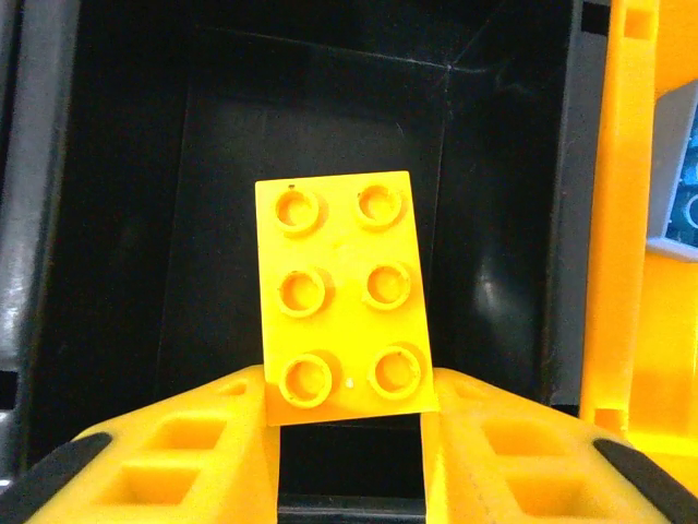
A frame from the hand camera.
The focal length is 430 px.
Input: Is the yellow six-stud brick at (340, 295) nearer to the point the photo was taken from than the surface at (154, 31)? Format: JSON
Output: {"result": true}
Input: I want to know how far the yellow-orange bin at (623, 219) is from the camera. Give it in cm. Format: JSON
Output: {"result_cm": 9.2}
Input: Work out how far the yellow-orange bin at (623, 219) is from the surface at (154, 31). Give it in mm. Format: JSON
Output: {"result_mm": 127}
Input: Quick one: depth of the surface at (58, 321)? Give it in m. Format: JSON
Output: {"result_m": 0.083}
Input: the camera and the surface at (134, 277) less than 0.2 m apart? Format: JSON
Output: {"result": true}
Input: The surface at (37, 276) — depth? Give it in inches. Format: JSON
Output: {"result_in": 3.0}
